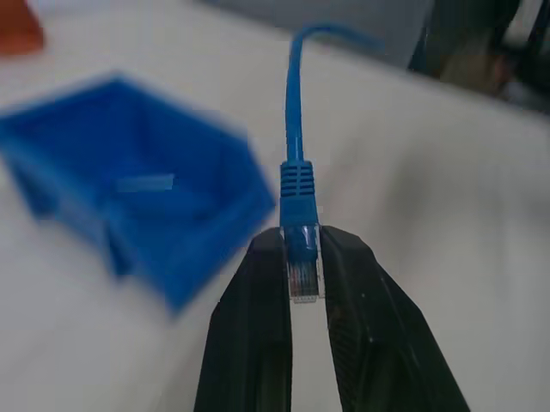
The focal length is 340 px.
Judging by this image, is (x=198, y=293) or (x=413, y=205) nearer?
(x=198, y=293)

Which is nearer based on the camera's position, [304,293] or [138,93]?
[304,293]

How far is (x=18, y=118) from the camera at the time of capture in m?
0.222

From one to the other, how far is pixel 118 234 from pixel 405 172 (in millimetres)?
289

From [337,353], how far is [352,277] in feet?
0.062

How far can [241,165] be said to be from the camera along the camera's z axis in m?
0.250

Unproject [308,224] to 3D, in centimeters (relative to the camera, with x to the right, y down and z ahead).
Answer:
(1.0, 0.5, 9.8)

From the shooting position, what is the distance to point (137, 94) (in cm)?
27.6

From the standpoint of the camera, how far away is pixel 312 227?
0.097 metres

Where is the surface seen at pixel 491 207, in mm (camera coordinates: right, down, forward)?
(221, 0, 340)

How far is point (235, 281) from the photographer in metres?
0.072

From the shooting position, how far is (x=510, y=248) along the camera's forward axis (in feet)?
0.996

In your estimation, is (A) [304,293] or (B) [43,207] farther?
(B) [43,207]

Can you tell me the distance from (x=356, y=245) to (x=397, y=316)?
0.021 metres

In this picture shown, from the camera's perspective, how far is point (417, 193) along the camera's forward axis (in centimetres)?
33.8

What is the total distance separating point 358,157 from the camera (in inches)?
14.35

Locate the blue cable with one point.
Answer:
(298, 184)

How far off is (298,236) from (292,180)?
0.075 feet
